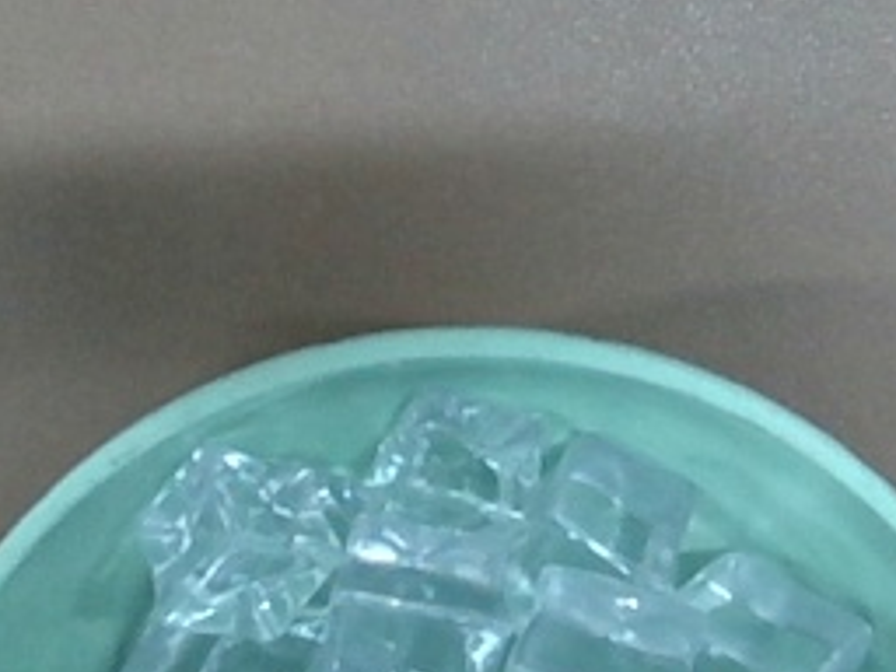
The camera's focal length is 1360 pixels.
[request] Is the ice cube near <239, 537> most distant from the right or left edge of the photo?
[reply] Right
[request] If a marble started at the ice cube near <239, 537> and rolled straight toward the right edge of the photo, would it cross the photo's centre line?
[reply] Yes
